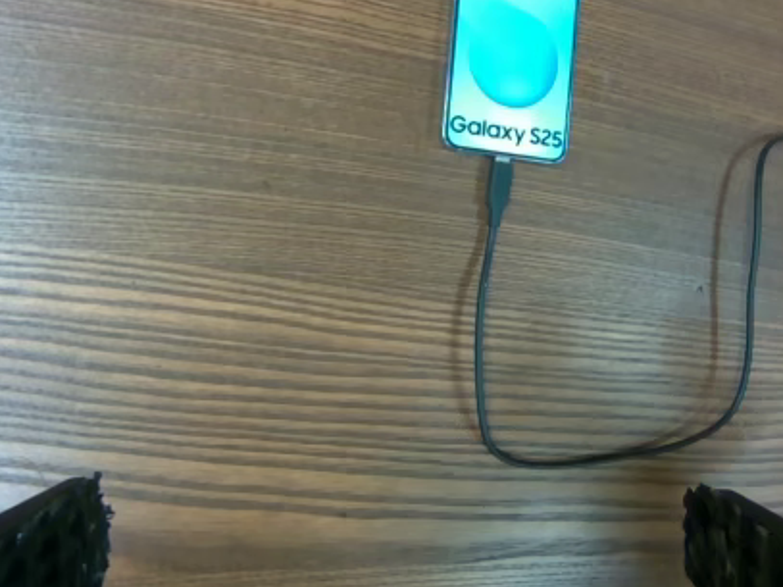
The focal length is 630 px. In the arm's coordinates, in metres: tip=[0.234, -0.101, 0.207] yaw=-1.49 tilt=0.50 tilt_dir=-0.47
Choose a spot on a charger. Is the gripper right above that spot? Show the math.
Charger: pixel (479, 333)
Spot straight below the gripper: (281, 349)
Offset right in the picture ≈ 0.106 m
Offset up in the picture ≈ 0.006 m
Picture right, in the arm's axes = (cos(yaw), sin(yaw)) = (cos(-1.49), sin(-1.49)) = (0.081, -0.997)
Picture up, in the arm's axes = (-sin(yaw), cos(yaw)) = (0.997, 0.081)
Move = offset right * picture right + offset up * picture up = 0.106 * (0.081, -0.997) + 0.006 * (0.997, 0.081) = (0.015, -0.105) m
New position = tip + move = (0.234, -0.101) + (0.015, -0.105) = (0.249, -0.206) m
Distance to move = sqrt(0.015^2 + (-0.105)^2) = 0.106 m
Lined up (within 0.02 m)? 0.106 >= 0.02, so no
